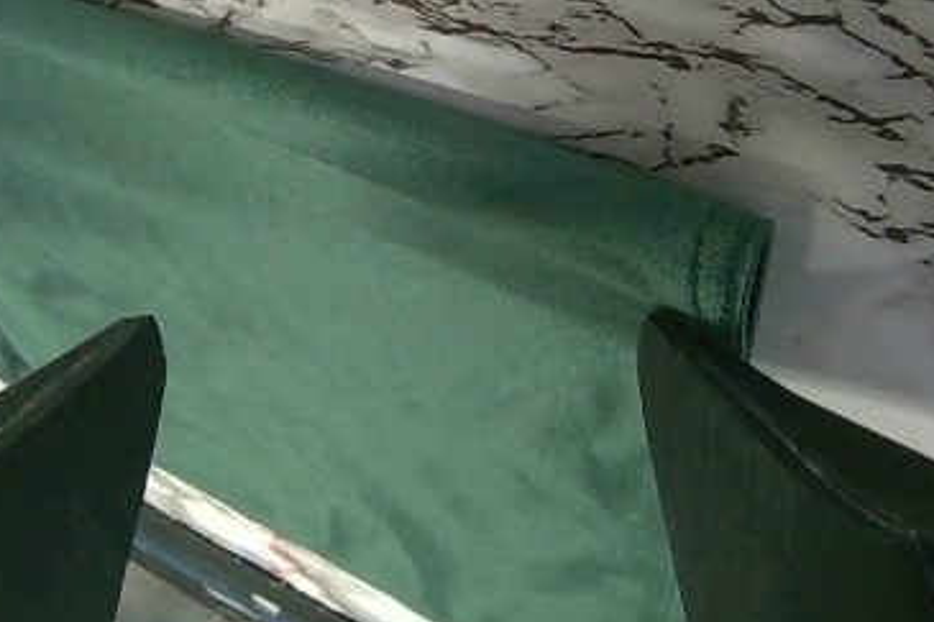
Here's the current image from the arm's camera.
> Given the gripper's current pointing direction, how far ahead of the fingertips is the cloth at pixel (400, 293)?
Approx. 0.9 inches.
